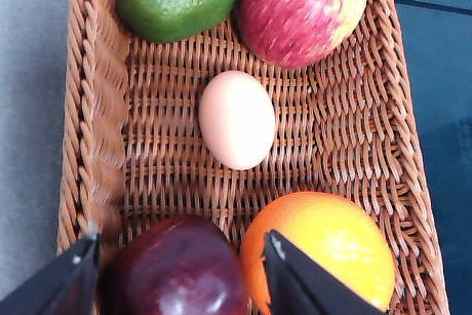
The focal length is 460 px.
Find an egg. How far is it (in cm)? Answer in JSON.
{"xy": [237, 119], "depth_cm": 25.7}
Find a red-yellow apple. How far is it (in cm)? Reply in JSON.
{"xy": [302, 2], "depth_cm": 25.7}
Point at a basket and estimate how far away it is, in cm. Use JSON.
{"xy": [92, 93], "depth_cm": 22.2}
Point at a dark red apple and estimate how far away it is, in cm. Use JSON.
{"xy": [173, 289], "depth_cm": 20.1}
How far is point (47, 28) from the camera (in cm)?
29.4
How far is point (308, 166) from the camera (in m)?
0.306
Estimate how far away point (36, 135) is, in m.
0.274
